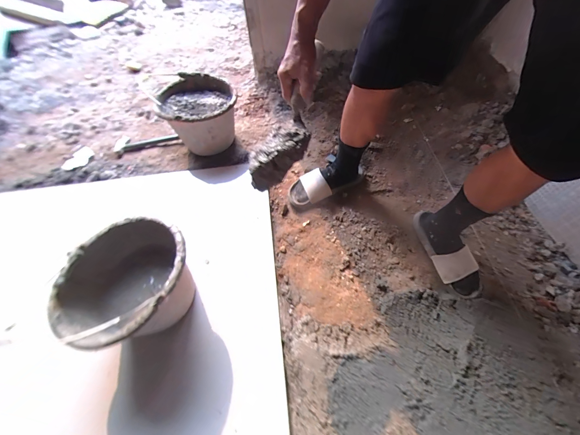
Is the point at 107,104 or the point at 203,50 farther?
the point at 203,50

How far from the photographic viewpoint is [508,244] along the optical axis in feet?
2.512

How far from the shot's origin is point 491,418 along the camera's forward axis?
1.802ft

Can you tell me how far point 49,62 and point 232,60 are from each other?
0.843 meters

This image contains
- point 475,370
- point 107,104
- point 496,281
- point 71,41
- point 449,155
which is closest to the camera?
point 475,370

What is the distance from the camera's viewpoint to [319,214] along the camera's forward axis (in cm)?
84.3

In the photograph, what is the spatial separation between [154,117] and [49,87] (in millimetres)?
583

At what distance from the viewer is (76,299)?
22.65 inches

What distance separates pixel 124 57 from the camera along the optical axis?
4.189 feet

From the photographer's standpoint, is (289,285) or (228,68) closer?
(289,285)

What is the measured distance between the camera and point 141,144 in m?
1.025

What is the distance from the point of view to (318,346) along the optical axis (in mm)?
629

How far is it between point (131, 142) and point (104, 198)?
24.4 centimetres

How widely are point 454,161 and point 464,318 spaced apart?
1.741 ft

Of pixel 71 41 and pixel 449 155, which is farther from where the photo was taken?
pixel 71 41

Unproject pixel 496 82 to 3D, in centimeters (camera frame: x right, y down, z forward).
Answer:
(80.9, -52.9, 101.3)

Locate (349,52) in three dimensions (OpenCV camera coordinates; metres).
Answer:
(0.262, -0.730, 1.142)

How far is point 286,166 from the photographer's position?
47.7 centimetres

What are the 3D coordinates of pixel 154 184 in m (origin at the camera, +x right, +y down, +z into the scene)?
(-0.532, -0.129, 1.013)

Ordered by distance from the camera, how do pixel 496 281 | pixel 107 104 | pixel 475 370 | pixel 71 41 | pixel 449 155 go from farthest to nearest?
1. pixel 71 41
2. pixel 107 104
3. pixel 449 155
4. pixel 496 281
5. pixel 475 370

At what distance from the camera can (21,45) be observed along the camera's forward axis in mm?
1107

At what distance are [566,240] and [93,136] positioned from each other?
1.674m

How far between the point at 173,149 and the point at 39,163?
1.925ft
